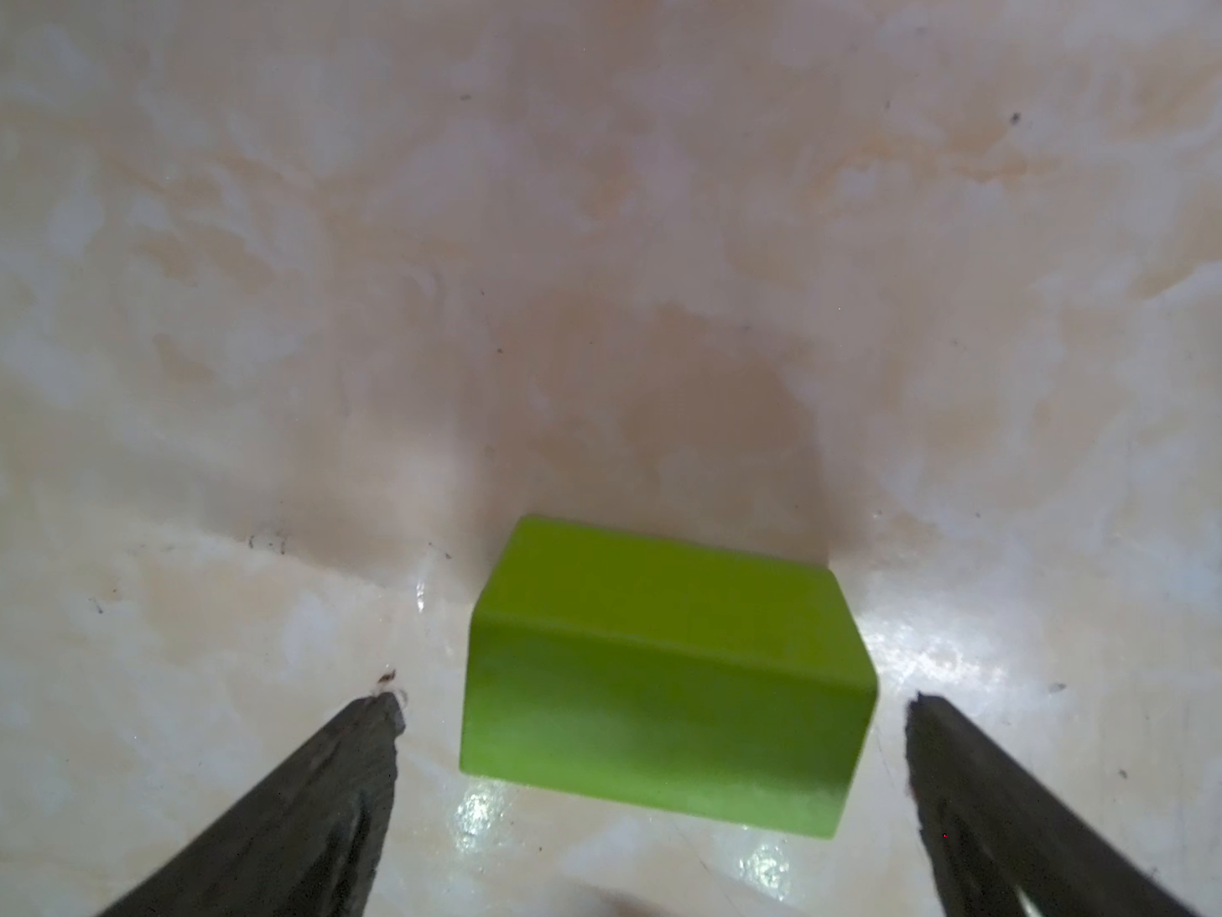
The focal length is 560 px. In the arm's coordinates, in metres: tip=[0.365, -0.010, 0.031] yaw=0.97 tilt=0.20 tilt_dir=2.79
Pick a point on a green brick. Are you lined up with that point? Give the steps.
Green brick: pixel (669, 670)
Where the gripper would land: (638, 731)
Offset right in the image: about 0.005 m
Offset up in the image: about 0.019 m
Image right, in the arm's axes = (cos(yaw), sin(yaw)) = (cos(0.97), sin(0.97)) = (0.565, 0.825)
Image up, in the arm's axes = (-sin(yaw), cos(yaw)) = (-0.825, 0.565)
Move = offset right * image right + offset up * image up = 0.005 * (0.565, 0.825) + 0.019 * (-0.825, 0.565) = (-0.013, 0.015) m
New position = tip + move = (0.365, -0.010) + (-0.013, 0.015) = (0.352, 0.005) m
Distance to move = sqrt((-0.013)^2 + 0.015^2) = 0.01985 m
Lined up (within 0.02 m)? 0.01985 < 0.02, so yes
